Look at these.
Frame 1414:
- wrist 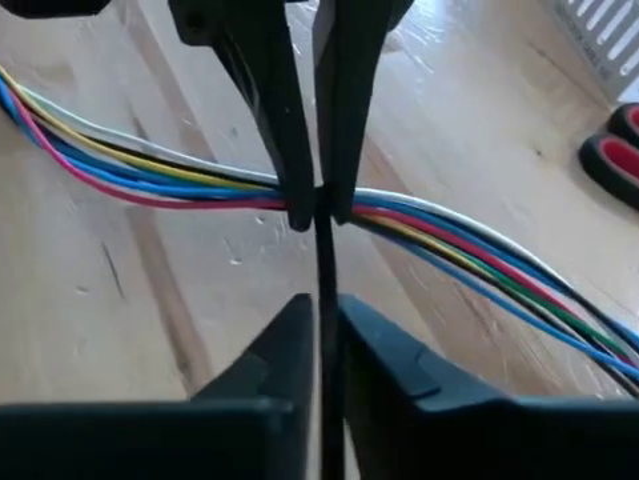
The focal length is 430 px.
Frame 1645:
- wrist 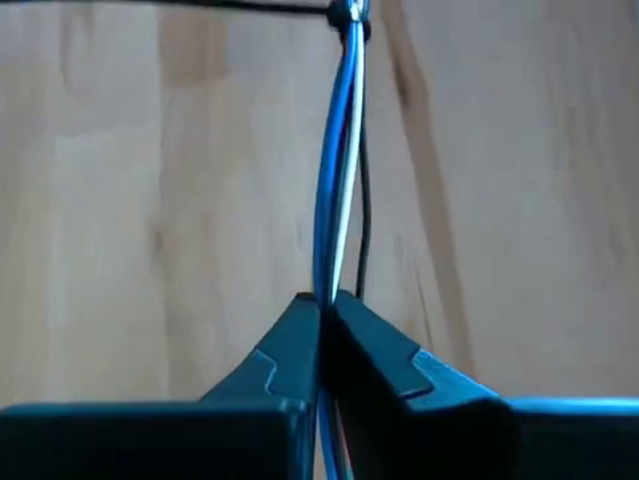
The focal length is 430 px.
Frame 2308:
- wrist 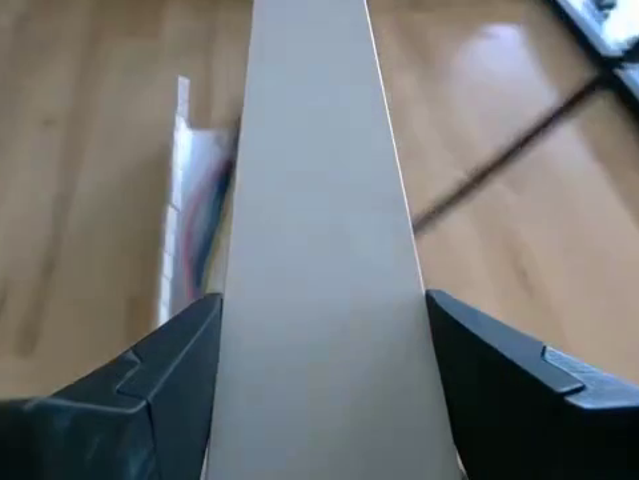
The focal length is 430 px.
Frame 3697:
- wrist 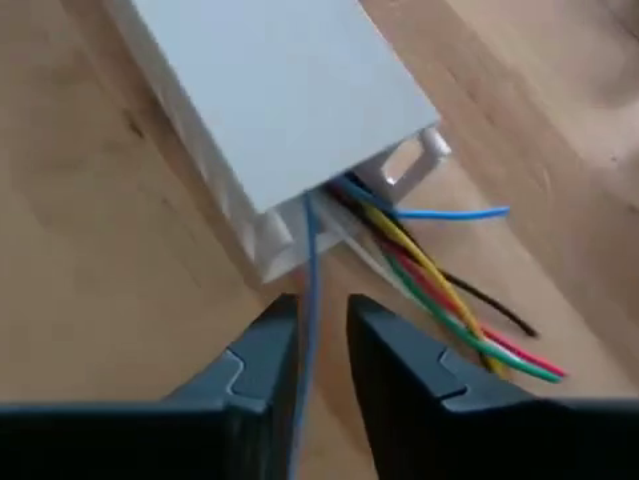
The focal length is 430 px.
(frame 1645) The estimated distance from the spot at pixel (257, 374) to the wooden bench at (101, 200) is 12.0cm.
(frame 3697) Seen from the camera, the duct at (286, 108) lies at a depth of 11.2cm.
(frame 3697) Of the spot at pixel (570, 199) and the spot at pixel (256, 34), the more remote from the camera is the spot at pixel (570, 199).
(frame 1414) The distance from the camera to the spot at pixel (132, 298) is 14.4cm.
